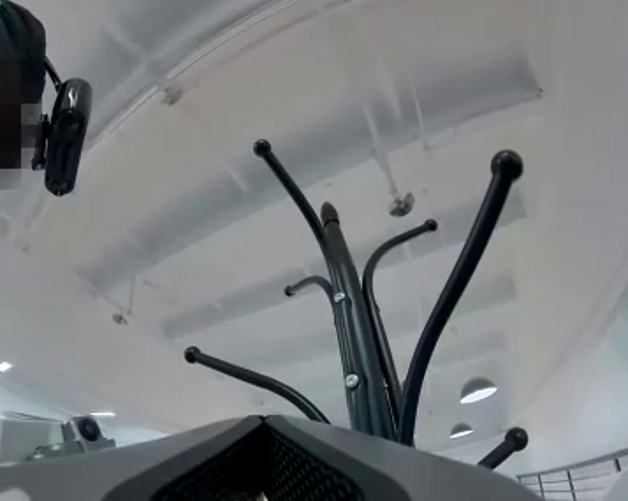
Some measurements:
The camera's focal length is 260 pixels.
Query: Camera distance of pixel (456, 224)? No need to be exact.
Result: about 2.9 m
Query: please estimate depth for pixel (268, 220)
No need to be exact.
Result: about 2.6 m
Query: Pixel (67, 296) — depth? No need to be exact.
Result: about 2.6 m
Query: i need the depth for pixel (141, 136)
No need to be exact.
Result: about 1.9 m
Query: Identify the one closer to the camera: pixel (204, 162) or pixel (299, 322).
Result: pixel (204, 162)
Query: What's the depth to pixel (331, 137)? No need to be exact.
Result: about 2.2 m
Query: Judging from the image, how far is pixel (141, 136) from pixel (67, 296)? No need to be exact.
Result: about 2.5 m
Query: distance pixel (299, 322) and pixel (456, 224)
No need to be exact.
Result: about 2.3 m
